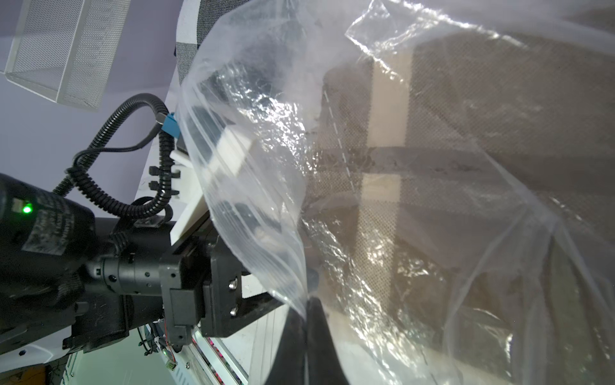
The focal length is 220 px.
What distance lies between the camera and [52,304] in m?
0.156

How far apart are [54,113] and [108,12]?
0.773 ft

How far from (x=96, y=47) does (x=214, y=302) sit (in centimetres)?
47.7

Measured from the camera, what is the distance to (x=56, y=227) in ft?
0.445

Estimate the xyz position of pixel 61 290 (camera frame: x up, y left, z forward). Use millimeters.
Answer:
(-67, 174, 155)

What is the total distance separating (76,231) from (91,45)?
393 mm

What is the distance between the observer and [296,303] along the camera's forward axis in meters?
0.090

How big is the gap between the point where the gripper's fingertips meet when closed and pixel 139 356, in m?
0.577

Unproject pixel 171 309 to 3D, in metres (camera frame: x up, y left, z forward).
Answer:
(-0.078, 0.094, 0.153)

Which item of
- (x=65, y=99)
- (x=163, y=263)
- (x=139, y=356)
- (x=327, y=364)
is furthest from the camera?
(x=139, y=356)

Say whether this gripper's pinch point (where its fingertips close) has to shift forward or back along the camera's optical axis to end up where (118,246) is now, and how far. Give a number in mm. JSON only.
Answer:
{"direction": "forward", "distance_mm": 74}

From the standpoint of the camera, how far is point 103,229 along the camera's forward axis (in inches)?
7.03

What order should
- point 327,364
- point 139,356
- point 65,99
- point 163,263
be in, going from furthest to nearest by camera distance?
point 139,356 → point 65,99 → point 163,263 → point 327,364

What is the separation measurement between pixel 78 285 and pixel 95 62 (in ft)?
1.316

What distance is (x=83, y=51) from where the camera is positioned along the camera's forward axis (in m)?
0.359

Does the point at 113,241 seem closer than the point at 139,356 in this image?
Yes

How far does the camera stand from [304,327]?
0.079m

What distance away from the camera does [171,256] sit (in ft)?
0.495

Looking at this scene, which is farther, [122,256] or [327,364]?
[122,256]

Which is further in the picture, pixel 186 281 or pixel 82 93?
pixel 82 93

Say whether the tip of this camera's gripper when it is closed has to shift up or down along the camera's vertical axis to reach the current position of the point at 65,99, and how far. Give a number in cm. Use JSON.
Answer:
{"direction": "up", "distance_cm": 19.1}

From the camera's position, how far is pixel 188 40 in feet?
1.250

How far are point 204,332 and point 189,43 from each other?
16.79 inches

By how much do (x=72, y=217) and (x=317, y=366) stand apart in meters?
0.188

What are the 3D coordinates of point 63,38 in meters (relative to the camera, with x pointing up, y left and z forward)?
(0.267, 0.451, 0.403)

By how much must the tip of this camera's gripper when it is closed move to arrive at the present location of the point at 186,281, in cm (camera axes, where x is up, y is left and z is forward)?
(-1.0, 8.5, 6.0)

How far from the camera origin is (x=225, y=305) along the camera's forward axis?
0.163 m
